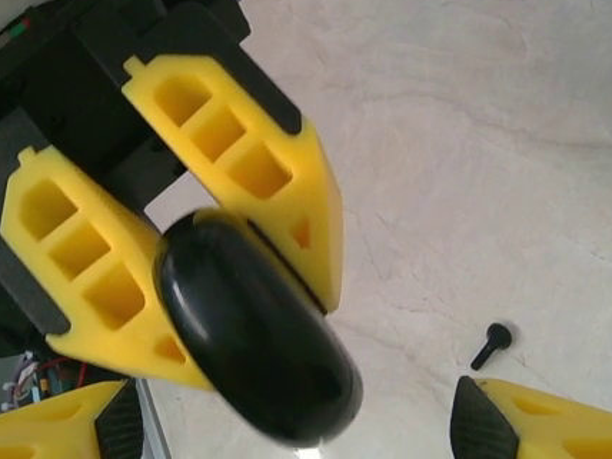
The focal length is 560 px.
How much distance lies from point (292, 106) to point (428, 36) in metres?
0.420

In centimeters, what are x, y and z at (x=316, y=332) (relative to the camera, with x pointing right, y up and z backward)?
(0.2, -1.8, -9.8)

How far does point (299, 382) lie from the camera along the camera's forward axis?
0.094 m

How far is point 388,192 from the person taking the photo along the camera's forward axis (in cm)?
44.7

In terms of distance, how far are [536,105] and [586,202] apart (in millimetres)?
87

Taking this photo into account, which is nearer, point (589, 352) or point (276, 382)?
point (276, 382)

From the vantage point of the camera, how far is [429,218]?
0.418 m

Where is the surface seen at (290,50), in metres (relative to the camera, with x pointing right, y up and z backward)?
(-0.016, 0.189, -0.584)

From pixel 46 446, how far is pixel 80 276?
4.7cm

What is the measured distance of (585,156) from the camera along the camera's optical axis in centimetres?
37.8

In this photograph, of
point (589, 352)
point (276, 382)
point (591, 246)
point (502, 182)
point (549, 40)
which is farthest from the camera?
point (549, 40)

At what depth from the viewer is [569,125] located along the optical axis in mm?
392

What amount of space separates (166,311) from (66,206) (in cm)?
3.6

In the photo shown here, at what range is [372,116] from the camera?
1.600 feet

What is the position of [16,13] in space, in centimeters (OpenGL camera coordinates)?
(-7.0, 5.2, -12.9)

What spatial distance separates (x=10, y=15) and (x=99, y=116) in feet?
0.101

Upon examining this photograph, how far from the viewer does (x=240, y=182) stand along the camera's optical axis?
11.5 centimetres

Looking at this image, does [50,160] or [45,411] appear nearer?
[45,411]

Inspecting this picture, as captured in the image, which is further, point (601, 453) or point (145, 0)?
point (145, 0)

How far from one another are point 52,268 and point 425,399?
0.993ft

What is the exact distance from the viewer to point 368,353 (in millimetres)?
399

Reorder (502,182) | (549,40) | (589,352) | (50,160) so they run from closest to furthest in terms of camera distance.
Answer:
(50,160), (589,352), (502,182), (549,40)

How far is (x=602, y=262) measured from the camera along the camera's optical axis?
0.346 metres
